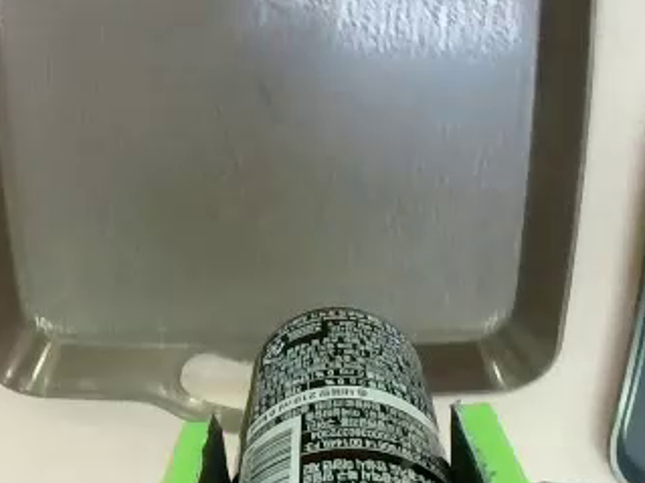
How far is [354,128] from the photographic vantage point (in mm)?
323

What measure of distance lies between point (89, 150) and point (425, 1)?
165 mm

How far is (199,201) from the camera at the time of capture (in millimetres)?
332

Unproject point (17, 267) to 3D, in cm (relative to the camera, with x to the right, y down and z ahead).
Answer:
(-15.1, 1.3, 34.0)

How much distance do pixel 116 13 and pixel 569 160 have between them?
0.21 metres

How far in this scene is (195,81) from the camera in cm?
31.2

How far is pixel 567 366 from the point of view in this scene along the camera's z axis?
0.38m

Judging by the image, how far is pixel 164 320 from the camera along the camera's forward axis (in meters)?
0.35

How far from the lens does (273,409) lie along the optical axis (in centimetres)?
14.2

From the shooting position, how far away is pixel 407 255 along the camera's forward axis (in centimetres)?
34.8

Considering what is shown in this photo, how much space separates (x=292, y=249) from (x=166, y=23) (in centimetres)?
11.9

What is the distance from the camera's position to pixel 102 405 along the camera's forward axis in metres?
0.37

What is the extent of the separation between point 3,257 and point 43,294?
28 mm

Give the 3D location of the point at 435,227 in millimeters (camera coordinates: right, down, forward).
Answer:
(54, -7, 343)

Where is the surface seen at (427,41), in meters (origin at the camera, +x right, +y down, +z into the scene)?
(0.046, -0.088, 0.311)

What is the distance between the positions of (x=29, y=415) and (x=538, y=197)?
0.960 ft

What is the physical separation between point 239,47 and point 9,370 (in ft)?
0.64

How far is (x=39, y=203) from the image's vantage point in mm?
329
